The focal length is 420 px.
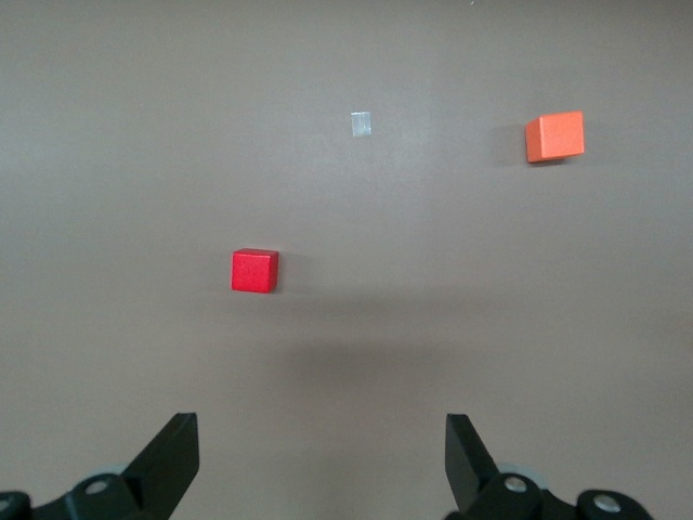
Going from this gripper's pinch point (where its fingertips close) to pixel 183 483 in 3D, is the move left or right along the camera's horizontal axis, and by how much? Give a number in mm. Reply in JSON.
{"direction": "left", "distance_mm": 44}

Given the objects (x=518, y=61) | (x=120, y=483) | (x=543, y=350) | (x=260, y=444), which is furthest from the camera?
(x=260, y=444)

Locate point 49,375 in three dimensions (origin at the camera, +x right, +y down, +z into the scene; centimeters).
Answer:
(-43.9, 16.2, 60.8)

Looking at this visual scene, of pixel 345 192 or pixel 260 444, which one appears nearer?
pixel 345 192

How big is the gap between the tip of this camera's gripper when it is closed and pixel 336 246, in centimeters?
41.1

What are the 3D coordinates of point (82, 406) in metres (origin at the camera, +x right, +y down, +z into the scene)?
(-0.392, 0.208, 0.611)

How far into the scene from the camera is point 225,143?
55.7 centimetres

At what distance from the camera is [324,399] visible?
590mm

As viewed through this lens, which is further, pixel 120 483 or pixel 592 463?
pixel 592 463

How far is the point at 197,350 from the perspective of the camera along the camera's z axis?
59.2 cm

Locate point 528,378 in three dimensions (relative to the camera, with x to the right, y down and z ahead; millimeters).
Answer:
(245, 156, 571)

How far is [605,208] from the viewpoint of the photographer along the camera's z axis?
542mm

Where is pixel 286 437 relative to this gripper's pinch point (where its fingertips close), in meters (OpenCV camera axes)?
(-0.081, 0.185, 0.435)

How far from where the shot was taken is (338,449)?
1.959ft

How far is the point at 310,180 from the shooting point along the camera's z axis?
0.557 m

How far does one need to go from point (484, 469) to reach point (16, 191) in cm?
70.1

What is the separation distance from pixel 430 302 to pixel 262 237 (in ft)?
0.798

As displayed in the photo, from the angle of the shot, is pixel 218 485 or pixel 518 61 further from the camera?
pixel 218 485

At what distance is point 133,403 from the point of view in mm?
606

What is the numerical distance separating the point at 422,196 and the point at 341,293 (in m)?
0.168

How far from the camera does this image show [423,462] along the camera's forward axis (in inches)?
23.33

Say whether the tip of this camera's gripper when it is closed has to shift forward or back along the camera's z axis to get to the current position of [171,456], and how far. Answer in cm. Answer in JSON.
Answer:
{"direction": "back", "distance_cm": 3.6}

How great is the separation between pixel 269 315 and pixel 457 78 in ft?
1.310

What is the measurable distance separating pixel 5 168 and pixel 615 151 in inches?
32.19

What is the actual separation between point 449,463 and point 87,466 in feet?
2.231

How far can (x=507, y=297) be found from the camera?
1.840 feet

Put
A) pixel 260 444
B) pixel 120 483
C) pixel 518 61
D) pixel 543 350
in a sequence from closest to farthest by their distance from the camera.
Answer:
1. pixel 120 483
2. pixel 518 61
3. pixel 543 350
4. pixel 260 444
